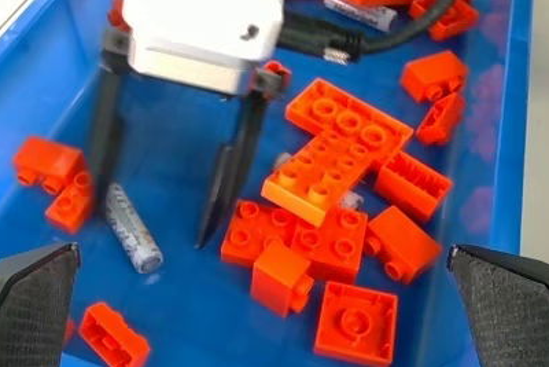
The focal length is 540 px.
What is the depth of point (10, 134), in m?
0.254
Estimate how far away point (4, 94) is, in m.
0.243
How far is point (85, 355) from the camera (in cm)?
21.6
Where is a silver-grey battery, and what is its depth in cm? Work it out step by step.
Location: (137, 242)
Edges: (107, 190), (154, 270)
Size in the image = √((154 − 107)² + (270 − 190)²) = 93 px
Physical size ≈ 4.4 cm
Depth = focal length × physical size ÷ size in the image = 540 × 4.4 ÷ 93 = 25.5 cm
